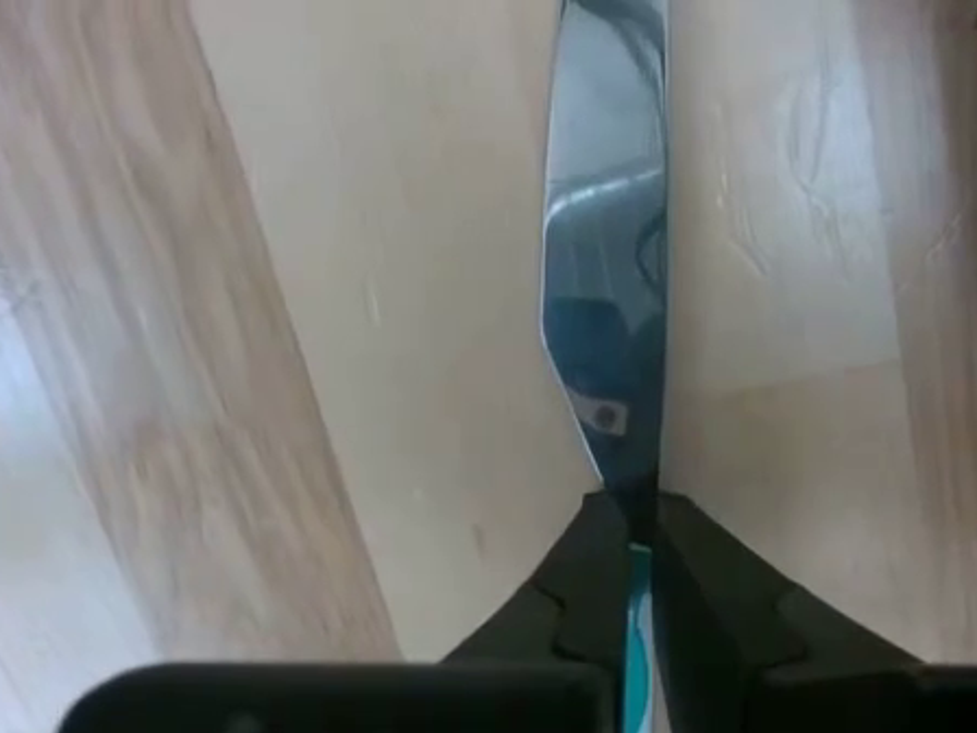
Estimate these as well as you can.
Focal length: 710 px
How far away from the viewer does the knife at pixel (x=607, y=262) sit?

approximately 89 millimeters

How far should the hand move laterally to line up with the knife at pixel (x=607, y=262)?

5 millimeters left

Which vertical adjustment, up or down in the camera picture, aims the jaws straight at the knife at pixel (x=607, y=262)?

up

